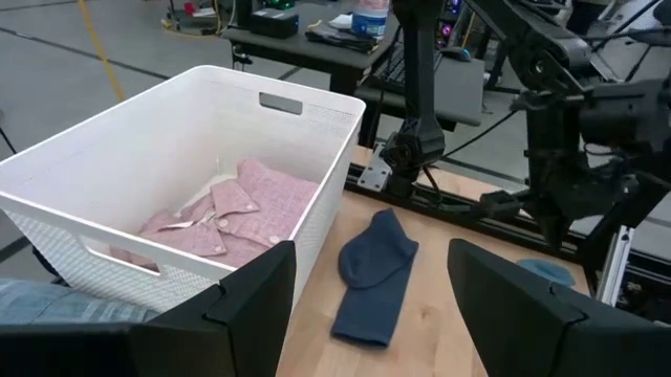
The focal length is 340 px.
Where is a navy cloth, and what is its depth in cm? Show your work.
Pixel: (375, 260)
Edge pixels: (338, 266), (406, 285)
Apparent span = √((406 - 338)² + (285 - 266)²) = 71 px
True span ≈ 11.0 cm
Depth = focal length · true span / apparent span = 340 · 11.0 / 71 = 52.7 cm
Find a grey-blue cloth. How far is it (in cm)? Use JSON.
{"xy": [36, 303], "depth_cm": 32.3}
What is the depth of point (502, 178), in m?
2.546
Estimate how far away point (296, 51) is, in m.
0.963
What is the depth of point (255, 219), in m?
0.484
